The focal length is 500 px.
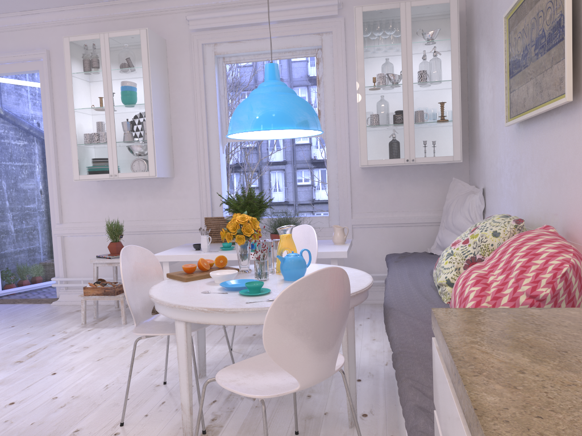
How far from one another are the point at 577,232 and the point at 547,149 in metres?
0.51

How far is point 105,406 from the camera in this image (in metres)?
2.66

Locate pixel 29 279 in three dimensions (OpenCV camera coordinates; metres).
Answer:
(-3.05, 0.71, 5.87)

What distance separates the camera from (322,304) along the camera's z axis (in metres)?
1.67

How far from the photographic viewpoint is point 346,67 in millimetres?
4536

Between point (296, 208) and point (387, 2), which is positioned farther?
point (296, 208)

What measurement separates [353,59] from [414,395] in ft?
11.8

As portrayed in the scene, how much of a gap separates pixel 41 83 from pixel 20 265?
2110mm

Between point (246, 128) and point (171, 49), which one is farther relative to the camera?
point (171, 49)

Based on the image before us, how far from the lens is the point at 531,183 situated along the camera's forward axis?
8.77ft

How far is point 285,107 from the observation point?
2.69 meters

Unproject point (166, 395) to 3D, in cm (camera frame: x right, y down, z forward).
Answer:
(-68, 97, 275)

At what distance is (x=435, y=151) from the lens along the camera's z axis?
161 inches

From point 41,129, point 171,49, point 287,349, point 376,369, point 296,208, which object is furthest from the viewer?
point 296,208

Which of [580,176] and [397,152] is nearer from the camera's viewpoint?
[580,176]

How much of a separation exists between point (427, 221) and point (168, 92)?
2.71 m

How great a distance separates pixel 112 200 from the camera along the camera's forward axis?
16.5 ft

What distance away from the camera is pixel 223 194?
4889 millimetres

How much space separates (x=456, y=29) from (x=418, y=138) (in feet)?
2.94

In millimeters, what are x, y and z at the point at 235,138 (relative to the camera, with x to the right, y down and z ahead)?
(-338, -483, 3047)

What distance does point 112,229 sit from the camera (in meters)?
4.47

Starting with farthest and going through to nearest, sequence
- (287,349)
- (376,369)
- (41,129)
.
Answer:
(41,129), (376,369), (287,349)

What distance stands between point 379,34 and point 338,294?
298 cm
